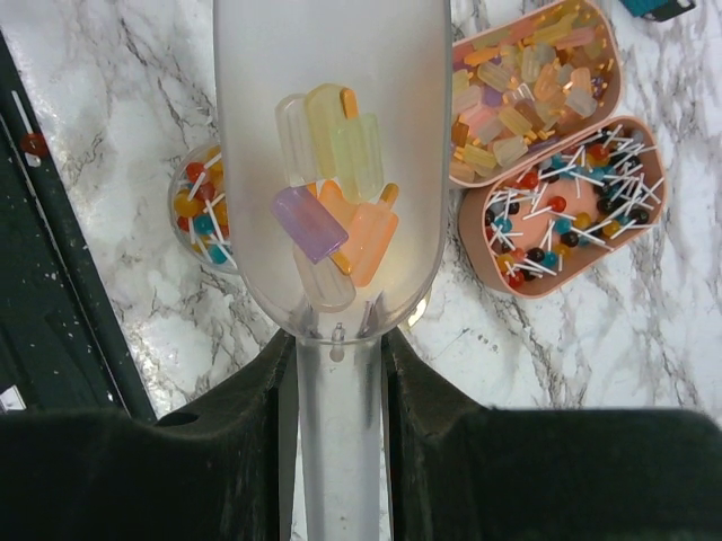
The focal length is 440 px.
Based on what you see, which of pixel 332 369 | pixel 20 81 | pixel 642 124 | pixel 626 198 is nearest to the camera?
pixel 332 369

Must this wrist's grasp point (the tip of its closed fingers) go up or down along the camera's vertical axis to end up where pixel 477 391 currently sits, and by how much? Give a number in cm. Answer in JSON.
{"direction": "down", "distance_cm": 8.6}

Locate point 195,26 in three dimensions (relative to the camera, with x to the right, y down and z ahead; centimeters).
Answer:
(-11.3, -16.6, 29.4)

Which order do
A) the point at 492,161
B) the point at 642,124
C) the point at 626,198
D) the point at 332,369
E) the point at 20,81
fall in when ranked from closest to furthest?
the point at 332,369
the point at 20,81
the point at 492,161
the point at 642,124
the point at 626,198

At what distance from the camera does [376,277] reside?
0.125 metres

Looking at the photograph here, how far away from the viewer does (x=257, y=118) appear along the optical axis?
0.353 feet

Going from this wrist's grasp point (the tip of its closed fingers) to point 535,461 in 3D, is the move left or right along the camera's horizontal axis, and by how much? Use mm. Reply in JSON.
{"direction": "right", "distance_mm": 18}

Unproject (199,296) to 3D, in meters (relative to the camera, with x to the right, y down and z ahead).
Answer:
(-0.116, 0.016, 0.311)

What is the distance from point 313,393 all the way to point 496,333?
301mm

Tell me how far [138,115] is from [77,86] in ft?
0.123

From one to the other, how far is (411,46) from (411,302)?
65 mm

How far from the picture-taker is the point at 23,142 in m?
0.270

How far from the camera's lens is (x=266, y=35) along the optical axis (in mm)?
100

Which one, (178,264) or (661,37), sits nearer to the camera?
(178,264)

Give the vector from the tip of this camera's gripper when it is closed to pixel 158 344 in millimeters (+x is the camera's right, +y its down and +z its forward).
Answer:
(-137, 29, 155)

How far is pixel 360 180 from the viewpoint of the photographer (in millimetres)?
116

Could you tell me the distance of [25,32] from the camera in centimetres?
26.4

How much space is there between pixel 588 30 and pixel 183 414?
405 millimetres

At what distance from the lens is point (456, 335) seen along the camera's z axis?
0.381 metres

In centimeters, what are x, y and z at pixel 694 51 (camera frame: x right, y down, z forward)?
(33.2, -22.4, 44.0)

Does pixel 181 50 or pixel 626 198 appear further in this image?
pixel 626 198

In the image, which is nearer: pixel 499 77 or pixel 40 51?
pixel 40 51

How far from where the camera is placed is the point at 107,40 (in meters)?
0.278

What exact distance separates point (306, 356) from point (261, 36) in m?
0.080

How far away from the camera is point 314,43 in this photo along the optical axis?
0.102m

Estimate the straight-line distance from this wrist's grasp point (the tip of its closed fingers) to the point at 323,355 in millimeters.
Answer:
24

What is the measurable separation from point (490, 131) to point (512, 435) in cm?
36.2
